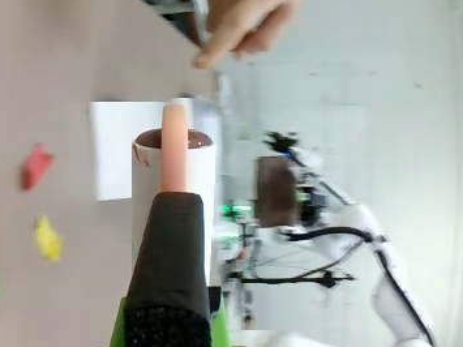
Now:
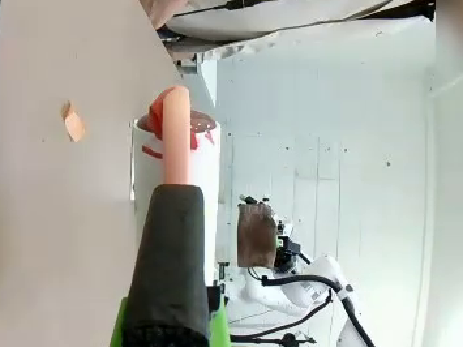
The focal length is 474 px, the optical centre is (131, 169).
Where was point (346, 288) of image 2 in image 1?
[378, 239]
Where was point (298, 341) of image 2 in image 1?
[335, 278]
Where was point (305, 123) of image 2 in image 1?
[329, 48]
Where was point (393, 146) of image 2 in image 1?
[422, 68]
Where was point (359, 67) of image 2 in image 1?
out of view
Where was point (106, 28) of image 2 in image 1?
[23, 4]
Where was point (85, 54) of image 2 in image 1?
out of view
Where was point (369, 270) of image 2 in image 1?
[405, 199]
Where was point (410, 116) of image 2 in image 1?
[437, 36]
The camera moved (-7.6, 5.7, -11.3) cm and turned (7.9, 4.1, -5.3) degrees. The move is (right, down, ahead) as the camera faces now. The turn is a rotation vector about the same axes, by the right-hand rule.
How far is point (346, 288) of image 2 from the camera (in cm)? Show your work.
In image 1: (378, 239)
Lens distortion: too large to triangulate
Estimated depth ≈ 126.8 cm
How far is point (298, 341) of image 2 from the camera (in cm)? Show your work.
In image 1: (335, 278)
Lens distortion: too large to triangulate
Estimated depth ≈ 255.4 cm
